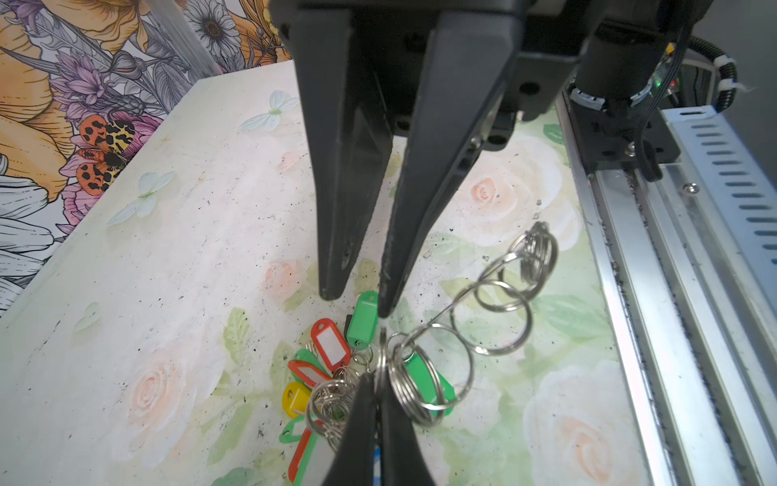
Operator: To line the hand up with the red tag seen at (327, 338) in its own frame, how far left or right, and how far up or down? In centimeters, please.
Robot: 3.6 to the left, 6.8 down
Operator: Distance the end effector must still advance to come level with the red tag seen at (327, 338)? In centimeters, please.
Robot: 8.8
